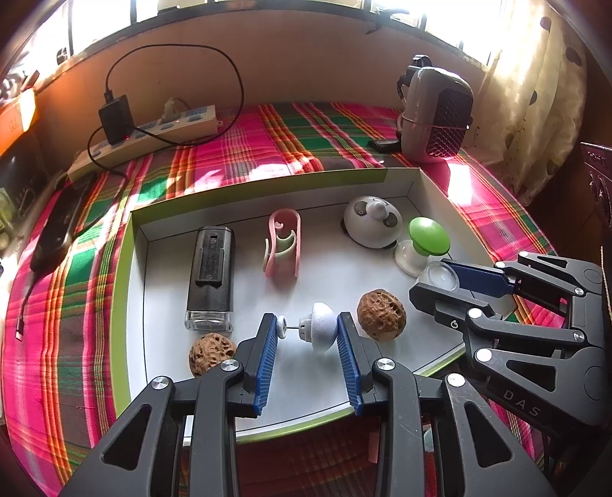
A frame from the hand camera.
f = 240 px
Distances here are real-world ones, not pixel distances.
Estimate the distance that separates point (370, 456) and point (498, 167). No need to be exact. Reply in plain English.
Straight line: 761 mm.
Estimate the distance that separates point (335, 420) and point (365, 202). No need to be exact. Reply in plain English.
Straight line: 144 mm.
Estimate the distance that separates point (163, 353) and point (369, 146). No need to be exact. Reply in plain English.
Straight line: 316 mm.
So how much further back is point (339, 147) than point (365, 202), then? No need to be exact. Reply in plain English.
I'd say 101 mm.
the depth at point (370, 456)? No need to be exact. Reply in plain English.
Around 87 mm.
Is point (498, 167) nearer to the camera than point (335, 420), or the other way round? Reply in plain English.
Point (335, 420) is closer to the camera.
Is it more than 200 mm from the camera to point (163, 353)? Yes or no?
No.
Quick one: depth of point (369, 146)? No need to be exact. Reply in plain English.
About 281 mm.
